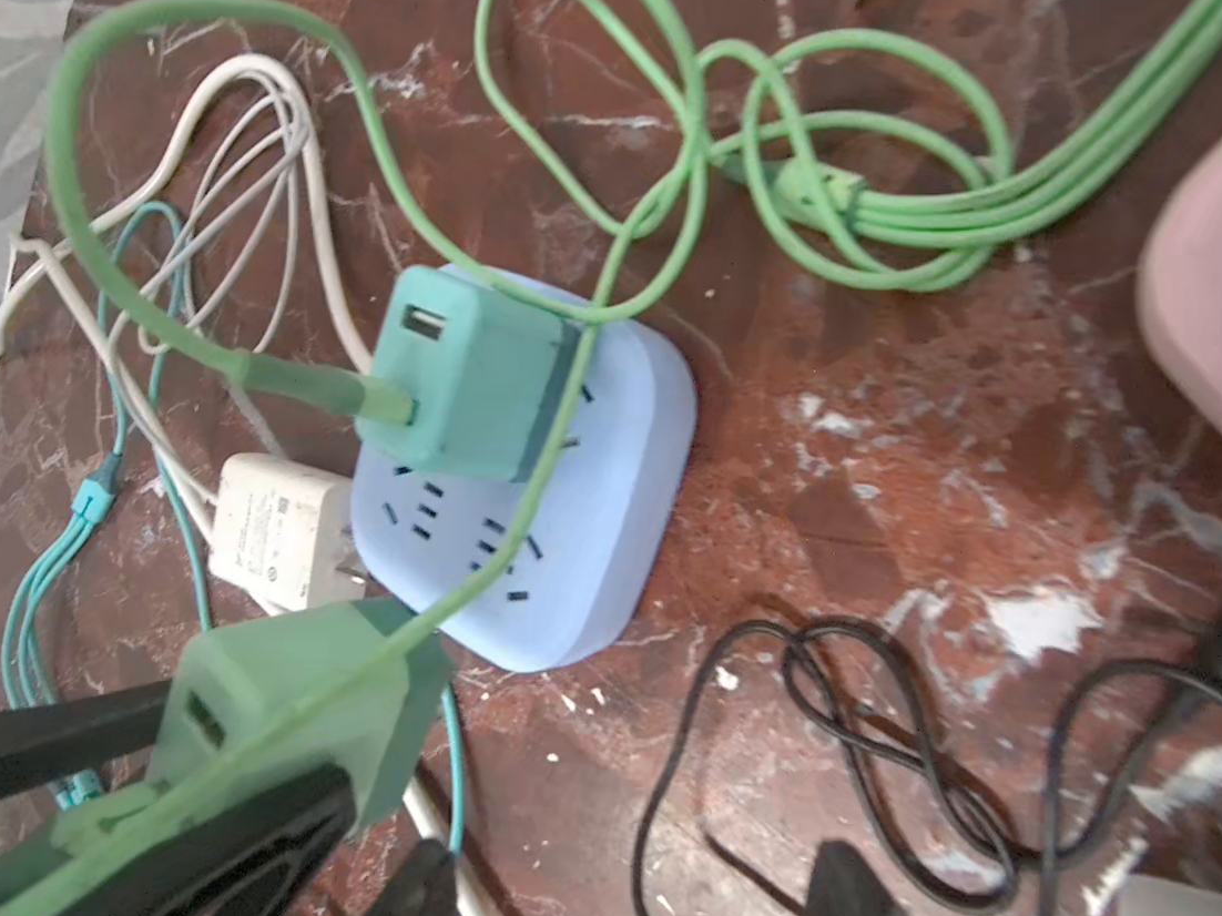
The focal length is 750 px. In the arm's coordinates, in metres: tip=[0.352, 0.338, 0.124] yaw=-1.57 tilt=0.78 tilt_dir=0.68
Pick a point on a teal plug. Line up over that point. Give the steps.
Teal plug: pixel (476, 350)
Going straight down, the gripper lands at: (851, 701)
Error right in the picture ≈ -0.058 m
Error up in the picture ≈ 0.077 m
Picture right, in the arm's axes = (cos(yaw), sin(yaw)) = (cos(-1.57), sin(-1.57)) = (0.001, -1.000)
Picture up, in the arm's axes = (-sin(yaw), cos(yaw)) = (1.000, 0.001)
Move = error right × picture right + error up × picture up = -0.058 × (0.001, -1.000) + 0.077 × (1.000, 0.001) = (0.077, 0.058) m
Goal = tip + move = (0.352, 0.338) + (0.077, 0.058) = (0.429, 0.396) m
Length of the move = √(0.077² + 0.058²) = 0.096 m
Lined up before the move (within 0.02 m)? 0.096 ≥ 0.02, so no
